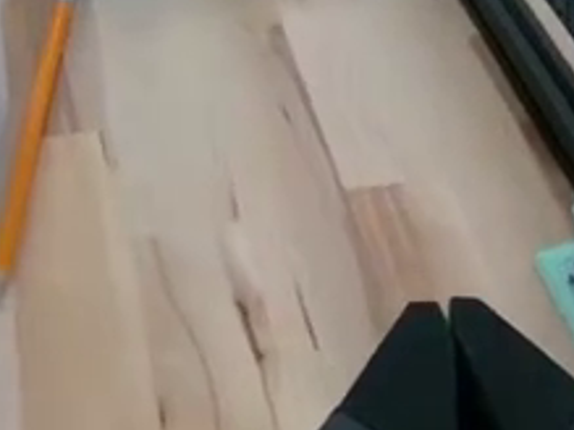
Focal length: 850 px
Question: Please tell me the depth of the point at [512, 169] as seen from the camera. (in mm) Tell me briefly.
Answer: Maybe 362mm.

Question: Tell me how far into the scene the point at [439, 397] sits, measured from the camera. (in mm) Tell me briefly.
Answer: Maybe 76mm.

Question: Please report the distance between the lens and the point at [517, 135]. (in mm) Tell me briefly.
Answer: Depth: 374mm.

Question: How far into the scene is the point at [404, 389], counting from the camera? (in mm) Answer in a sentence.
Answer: That's 77mm.

